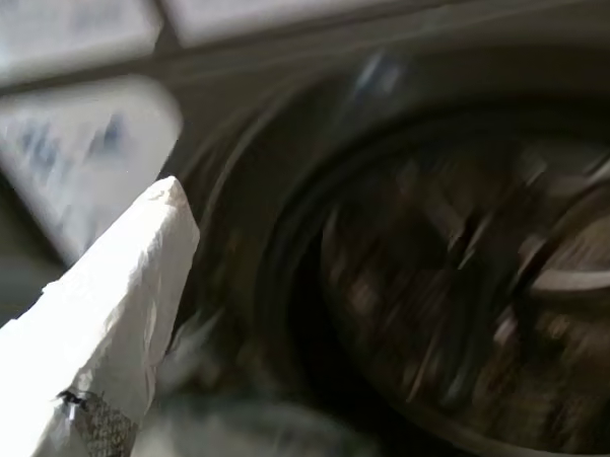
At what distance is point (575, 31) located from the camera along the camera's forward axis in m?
0.260

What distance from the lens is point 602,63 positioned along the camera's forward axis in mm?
280

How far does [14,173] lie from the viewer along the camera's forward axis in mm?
427

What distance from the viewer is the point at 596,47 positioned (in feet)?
0.885

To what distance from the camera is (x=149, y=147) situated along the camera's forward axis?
371 mm

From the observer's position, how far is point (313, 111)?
0.337 metres

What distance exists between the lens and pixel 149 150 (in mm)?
372

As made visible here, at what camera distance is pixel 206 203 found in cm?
39.2

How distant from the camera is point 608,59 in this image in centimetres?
27.6

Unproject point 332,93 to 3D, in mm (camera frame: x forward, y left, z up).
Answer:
(325, -13, 65)
